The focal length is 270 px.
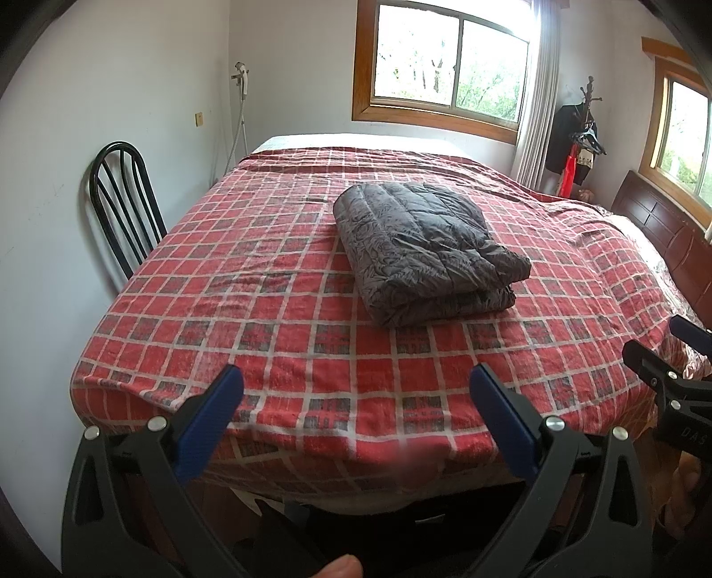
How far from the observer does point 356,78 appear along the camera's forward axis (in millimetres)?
1630

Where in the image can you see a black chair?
(122,205)

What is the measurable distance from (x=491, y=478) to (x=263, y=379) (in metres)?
0.28

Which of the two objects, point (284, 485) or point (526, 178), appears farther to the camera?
point (526, 178)

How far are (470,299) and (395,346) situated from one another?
0.12m

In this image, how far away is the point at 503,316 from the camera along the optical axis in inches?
14.56

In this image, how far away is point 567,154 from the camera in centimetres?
177.3

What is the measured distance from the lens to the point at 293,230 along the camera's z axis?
520 mm

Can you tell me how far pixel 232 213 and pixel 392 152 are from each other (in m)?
0.74

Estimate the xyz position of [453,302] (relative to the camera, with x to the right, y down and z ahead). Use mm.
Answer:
(125, 8, 337)

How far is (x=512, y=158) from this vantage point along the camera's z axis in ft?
6.83

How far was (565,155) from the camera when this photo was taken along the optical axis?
1782 millimetres

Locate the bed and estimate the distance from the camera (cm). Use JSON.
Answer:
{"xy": [276, 337], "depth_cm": 33.0}

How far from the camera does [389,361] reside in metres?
0.31

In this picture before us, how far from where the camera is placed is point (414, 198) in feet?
1.34

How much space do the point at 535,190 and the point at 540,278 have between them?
231.6 centimetres

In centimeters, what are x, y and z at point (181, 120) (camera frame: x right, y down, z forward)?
(-99.6, -100.0, 108.8)

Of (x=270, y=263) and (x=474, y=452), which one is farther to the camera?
(x=270, y=263)

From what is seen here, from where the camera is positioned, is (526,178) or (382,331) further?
(526,178)
